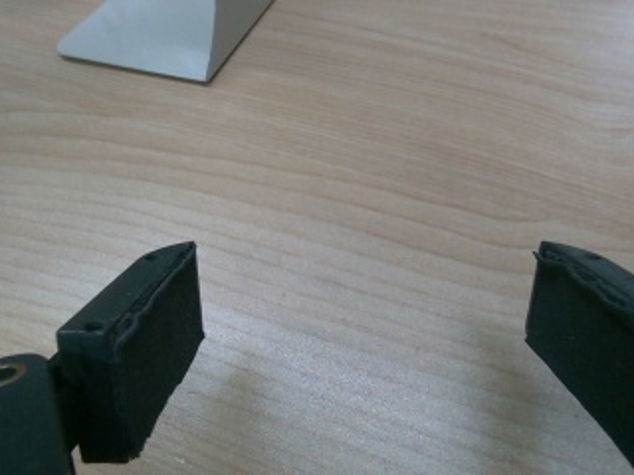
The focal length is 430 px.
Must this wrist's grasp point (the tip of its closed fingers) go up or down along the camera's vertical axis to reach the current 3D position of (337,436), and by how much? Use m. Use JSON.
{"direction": "down", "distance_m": 0.042}

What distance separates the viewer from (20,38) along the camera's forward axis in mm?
210

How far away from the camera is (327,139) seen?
0.513 feet

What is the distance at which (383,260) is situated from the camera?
129 millimetres

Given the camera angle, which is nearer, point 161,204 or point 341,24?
point 161,204

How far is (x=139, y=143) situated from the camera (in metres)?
0.164

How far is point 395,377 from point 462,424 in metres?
0.019

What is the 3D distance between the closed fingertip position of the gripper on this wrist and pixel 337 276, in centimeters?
1.7

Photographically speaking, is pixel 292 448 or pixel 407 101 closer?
pixel 292 448

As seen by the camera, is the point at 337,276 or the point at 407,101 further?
the point at 407,101

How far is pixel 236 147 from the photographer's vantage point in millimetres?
158

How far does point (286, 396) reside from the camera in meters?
0.111

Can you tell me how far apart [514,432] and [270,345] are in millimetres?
65

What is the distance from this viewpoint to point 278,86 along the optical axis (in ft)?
0.573

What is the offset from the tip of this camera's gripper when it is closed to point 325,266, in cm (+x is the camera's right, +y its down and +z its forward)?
(-0.9, 0.2, 1.7)

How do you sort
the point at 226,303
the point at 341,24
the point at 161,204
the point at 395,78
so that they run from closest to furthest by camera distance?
1. the point at 226,303
2. the point at 161,204
3. the point at 395,78
4. the point at 341,24

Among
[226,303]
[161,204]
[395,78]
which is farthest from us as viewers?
[395,78]

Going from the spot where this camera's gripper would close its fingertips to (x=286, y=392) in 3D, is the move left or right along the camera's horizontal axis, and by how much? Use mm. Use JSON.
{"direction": "left", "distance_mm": 20}

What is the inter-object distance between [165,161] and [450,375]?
119 millimetres

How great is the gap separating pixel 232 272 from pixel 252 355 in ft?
0.088

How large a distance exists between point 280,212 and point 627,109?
131mm

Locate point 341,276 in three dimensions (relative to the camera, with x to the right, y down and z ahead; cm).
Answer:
(0.7, 1.1, 12.7)

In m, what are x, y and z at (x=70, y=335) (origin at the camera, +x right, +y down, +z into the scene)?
(-0.035, 0.014, 0.062)

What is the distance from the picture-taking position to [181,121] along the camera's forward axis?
0.551 ft

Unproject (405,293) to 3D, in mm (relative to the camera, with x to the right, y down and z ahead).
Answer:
(25, 16, 123)

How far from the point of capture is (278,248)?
13.4 centimetres

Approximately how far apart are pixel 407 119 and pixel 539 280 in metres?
0.090
